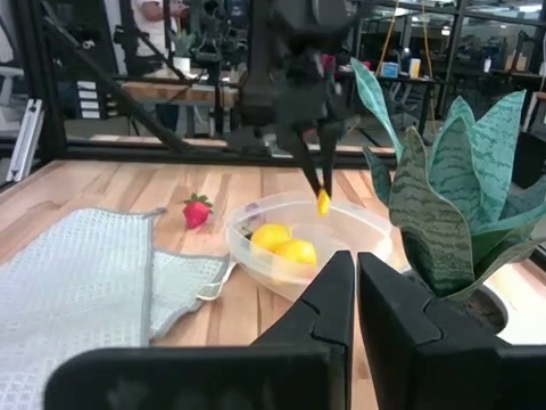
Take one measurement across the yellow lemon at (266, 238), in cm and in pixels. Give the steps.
True size: about 4.2 cm
Opposite edges: (251, 238), (290, 238)
Apparent size = 290 - 251 = 39 px
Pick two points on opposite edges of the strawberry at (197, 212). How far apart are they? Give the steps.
True size: about 4.0 cm
Opposite edges: (197, 196), (197, 226)
Apparent size = 226 - 196 = 30 px
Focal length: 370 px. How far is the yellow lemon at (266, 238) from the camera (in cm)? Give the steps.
Depth = focal length * true size / apparent size = 370 * 4.2 / 39 = 39.8 cm
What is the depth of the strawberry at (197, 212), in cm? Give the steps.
Depth = focal length * true size / apparent size = 370 * 4.0 / 30 = 49.3 cm
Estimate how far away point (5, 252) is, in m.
0.398
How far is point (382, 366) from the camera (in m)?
0.079
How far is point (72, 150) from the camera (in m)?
0.674
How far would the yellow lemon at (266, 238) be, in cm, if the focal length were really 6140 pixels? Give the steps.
Depth = focal length * true size / apparent size = 6140 * 4.2 / 39 = 661.2 cm
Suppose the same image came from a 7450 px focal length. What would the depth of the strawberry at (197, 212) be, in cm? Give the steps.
Depth = focal length * true size / apparent size = 7450 * 4.0 / 30 = 993.3 cm
